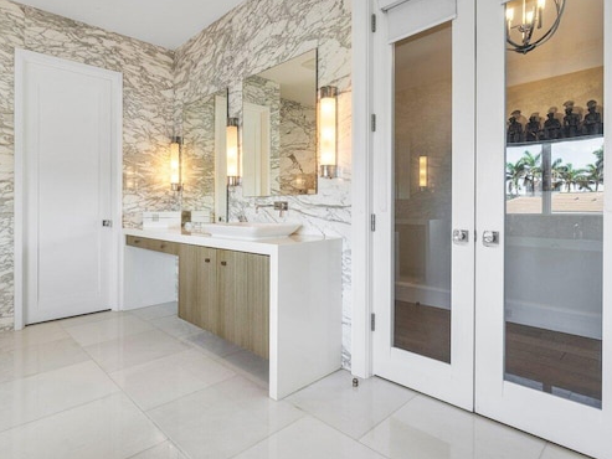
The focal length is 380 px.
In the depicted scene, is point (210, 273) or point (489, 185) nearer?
point (489, 185)

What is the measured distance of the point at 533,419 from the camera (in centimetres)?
187

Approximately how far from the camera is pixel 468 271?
2.07 meters

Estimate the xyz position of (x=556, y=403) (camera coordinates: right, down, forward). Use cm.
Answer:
(117, 81, 181)

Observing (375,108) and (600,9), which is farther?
(375,108)

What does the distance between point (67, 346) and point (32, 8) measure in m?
3.05

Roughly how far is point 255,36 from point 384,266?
226 centimetres

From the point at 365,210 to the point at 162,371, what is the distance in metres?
1.74

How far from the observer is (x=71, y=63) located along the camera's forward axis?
362cm

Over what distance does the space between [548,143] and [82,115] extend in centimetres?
395

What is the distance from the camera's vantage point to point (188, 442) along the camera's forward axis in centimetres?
181

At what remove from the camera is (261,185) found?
127 inches

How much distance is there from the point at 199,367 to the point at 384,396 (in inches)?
49.4

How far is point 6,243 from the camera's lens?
3360 mm

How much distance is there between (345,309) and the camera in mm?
2580

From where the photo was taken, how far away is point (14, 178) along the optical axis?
336 centimetres

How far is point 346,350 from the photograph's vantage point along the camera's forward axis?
258 centimetres

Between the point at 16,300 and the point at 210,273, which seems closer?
the point at 210,273

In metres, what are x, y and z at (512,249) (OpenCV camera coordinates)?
(1.05, 0.10, 1.95)

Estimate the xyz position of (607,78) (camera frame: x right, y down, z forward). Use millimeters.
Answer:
(1293, -647, 1629)

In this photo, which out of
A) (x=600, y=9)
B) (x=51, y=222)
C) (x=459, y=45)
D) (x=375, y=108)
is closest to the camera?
(x=600, y=9)

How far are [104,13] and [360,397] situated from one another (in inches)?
155

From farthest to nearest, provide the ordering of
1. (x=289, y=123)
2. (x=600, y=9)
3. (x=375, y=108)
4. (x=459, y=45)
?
1. (x=289, y=123)
2. (x=375, y=108)
3. (x=459, y=45)
4. (x=600, y=9)
